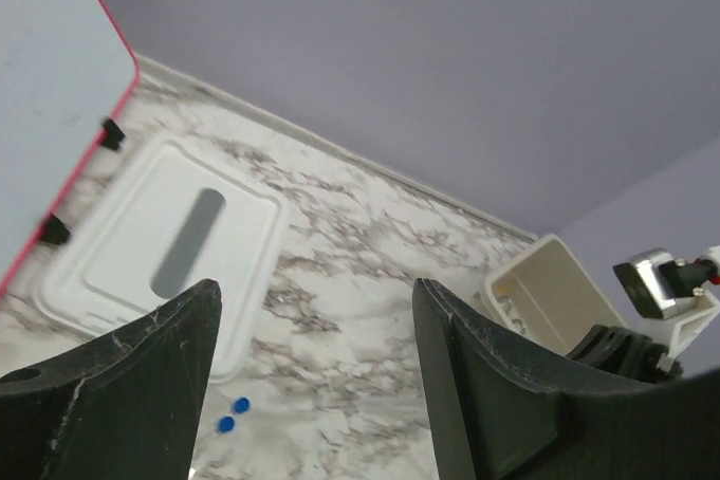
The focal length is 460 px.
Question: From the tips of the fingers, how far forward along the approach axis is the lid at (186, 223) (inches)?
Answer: Ignoring sideways offset, the lid at (186, 223) is ahead of the fingertips along the gripper's axis by 10.9 inches.

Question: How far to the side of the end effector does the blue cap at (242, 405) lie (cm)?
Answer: The side offset from the fingertips to the blue cap at (242, 405) works out to 9.5 centimetres to the left.

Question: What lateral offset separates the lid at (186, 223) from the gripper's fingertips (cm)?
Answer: To be in line with the lid at (186, 223), the fingertips should slide 17.5 centimetres to the left.

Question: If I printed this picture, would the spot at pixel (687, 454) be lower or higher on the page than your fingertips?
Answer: In the picture, the spot at pixel (687, 454) appears lower than the fingertips.

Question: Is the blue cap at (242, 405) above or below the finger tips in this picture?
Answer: In the picture, the blue cap at (242, 405) is below the finger tips.

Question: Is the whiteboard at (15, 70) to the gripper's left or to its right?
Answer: With the gripper as reference, the whiteboard at (15, 70) sits to the left.

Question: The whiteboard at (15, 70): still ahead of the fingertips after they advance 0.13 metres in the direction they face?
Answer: yes

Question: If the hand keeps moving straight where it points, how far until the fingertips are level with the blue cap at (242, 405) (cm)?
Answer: The forward distance from the fingertips along the gripper's pointing direction to the blue cap at (242, 405) is 8.7 centimetres.

